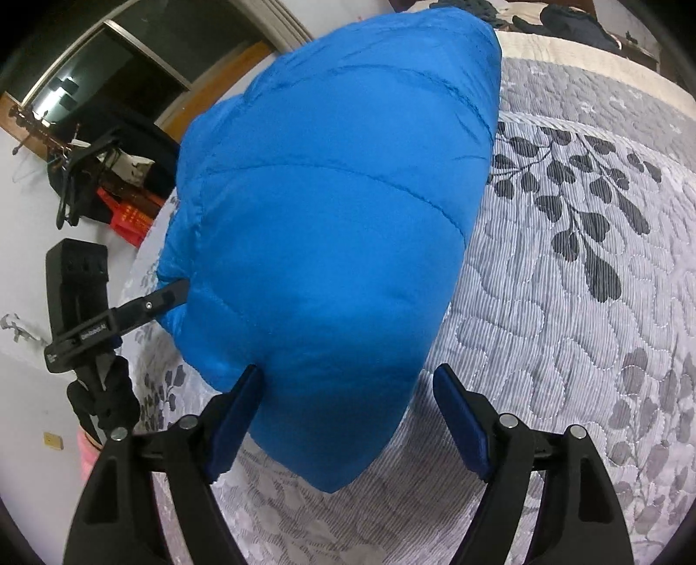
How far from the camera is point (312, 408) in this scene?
0.353 feet

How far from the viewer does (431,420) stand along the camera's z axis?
121mm

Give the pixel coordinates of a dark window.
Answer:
[108,74]

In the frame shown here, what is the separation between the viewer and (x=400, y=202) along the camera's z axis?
0.105 meters

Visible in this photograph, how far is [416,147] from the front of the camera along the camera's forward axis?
0.104m

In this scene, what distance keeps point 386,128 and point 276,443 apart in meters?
0.162

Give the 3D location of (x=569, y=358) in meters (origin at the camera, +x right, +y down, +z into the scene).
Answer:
(0.110, 0.031, 0.096)

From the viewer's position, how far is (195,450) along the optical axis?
0.204 feet

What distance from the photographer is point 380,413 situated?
0.106m

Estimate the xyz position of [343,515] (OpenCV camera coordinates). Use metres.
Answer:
(-0.002, 0.130, 0.119)

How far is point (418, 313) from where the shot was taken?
10.9cm

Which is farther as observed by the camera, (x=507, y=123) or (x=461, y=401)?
(x=507, y=123)

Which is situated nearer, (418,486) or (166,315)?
(418,486)

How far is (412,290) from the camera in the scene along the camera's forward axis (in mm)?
108

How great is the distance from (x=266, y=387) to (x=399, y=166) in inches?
4.62

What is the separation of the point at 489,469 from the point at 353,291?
7.9 cm

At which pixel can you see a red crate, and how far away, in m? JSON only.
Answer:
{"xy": [130, 213], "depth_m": 0.798}

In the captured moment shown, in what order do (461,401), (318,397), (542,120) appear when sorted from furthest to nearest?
(542,120), (318,397), (461,401)

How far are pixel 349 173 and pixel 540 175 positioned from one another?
0.136 metres
